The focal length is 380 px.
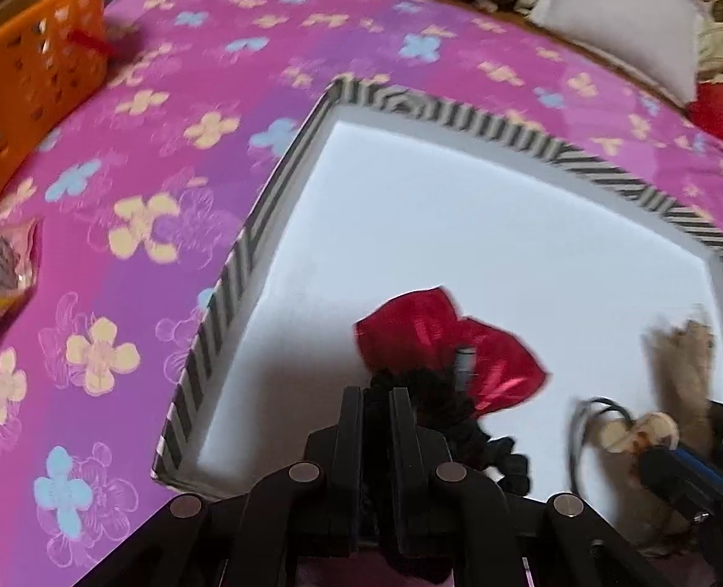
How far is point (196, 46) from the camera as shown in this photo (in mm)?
289

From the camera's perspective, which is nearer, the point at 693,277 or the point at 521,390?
the point at 521,390

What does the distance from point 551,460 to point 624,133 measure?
0.341 m

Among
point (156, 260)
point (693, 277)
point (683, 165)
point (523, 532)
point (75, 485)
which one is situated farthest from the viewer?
point (683, 165)

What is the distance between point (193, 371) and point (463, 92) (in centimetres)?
29.5

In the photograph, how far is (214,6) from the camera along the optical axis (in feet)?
1.106

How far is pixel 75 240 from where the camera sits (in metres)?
0.176

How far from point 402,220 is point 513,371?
9.7 cm

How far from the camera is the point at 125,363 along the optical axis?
0.493 ft

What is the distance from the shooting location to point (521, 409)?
15.7 cm

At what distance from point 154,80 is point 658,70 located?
2.759 ft

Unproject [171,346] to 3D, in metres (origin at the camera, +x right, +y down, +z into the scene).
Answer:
(-0.087, 0.023, 0.157)

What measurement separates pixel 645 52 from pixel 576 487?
805 mm

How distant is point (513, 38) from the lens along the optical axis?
0.386m

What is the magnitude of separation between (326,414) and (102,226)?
16.3 cm

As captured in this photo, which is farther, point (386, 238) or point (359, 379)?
point (386, 238)

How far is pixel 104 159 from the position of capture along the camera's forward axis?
8.29 inches

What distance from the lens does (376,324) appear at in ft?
0.520

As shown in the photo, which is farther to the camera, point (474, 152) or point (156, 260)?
point (474, 152)

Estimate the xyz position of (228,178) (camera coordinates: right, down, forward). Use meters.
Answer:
(-0.078, -0.068, 0.208)

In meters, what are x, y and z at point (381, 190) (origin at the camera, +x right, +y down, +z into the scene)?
(0.011, -0.058, 0.208)

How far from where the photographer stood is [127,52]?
28.1cm

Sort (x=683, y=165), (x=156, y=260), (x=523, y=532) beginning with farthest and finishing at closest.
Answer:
(x=683, y=165), (x=156, y=260), (x=523, y=532)
